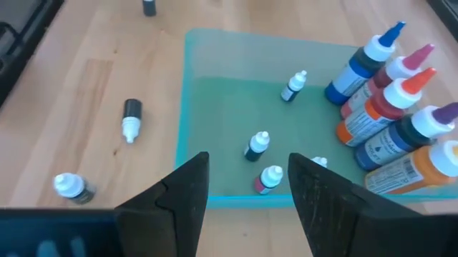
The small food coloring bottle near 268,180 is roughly 1.7 centimeters across.
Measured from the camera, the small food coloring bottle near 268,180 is 21.3 centimeters away.
